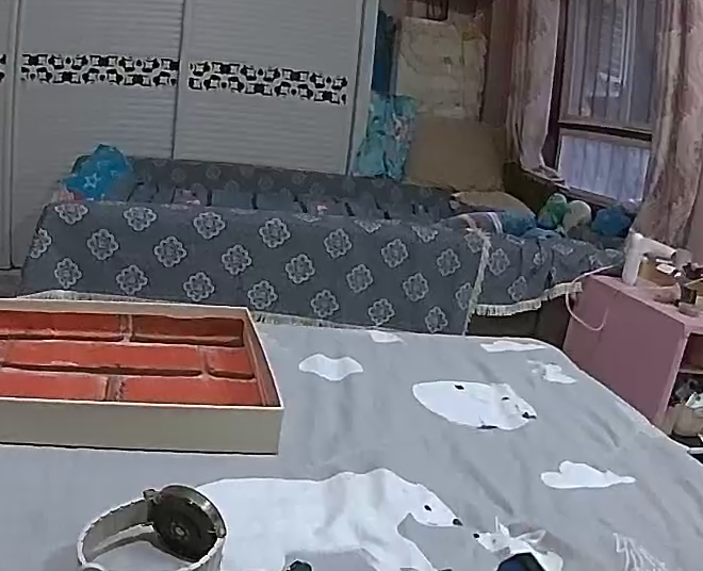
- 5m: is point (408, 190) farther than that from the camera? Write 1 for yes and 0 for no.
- 0
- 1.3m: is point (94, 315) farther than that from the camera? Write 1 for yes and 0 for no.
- 0
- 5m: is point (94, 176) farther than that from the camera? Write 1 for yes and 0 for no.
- 0
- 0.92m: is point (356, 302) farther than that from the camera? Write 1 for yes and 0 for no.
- 1
